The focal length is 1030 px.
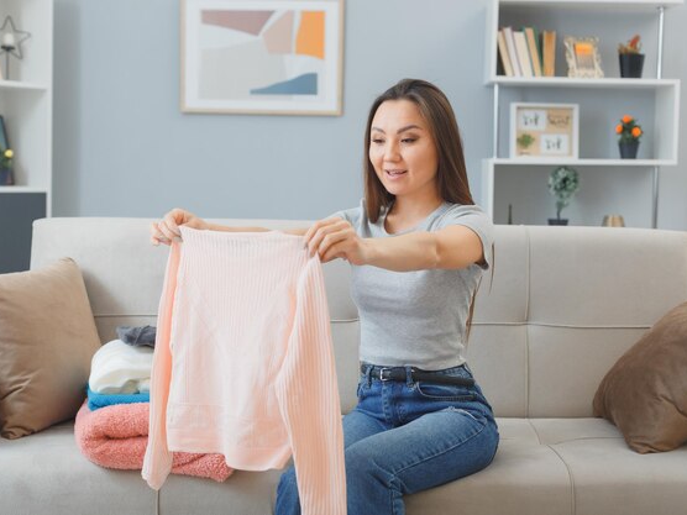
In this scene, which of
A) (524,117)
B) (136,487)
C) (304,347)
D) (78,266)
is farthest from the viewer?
(524,117)

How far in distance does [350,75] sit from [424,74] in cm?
31

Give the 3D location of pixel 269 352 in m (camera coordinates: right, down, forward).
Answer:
(-0.13, 0.17, 1.82)

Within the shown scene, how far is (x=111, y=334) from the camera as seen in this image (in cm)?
259

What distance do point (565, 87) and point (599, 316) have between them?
1911 millimetres

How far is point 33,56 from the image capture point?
412 centimetres

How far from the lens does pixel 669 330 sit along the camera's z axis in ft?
7.75

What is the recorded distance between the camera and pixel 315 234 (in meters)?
1.74

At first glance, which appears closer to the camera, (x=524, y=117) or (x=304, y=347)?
(x=304, y=347)

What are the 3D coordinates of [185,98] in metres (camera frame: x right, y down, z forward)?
(-0.65, -0.66, 4.29)

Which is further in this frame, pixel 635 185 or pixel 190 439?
pixel 635 185

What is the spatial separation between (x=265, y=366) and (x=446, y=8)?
281 centimetres

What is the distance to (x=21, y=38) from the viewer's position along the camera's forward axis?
162 inches

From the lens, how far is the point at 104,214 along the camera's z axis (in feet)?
14.3

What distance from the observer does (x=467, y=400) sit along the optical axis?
208cm

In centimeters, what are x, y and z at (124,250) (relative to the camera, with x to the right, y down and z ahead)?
(-55, -2, 260)

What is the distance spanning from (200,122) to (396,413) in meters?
2.51

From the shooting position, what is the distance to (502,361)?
2.58m

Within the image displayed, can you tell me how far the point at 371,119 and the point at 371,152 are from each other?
0.25ft

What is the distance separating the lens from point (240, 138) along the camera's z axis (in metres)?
4.34

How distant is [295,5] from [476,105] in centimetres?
85

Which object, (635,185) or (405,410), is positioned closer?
(405,410)

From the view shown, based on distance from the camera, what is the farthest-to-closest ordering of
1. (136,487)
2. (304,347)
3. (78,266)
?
(78,266) > (136,487) > (304,347)
